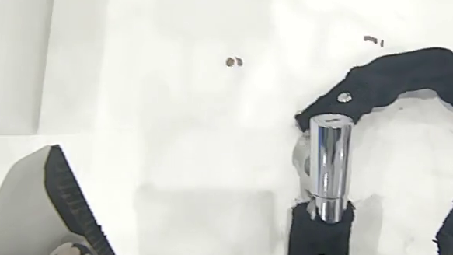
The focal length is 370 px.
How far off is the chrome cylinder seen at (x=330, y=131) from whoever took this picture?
15.8 cm
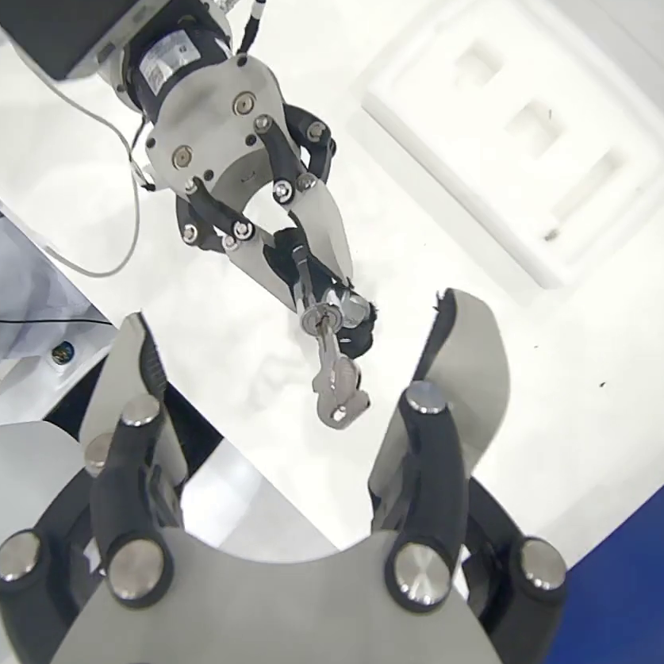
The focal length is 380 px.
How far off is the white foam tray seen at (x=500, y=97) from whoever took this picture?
38.9 cm
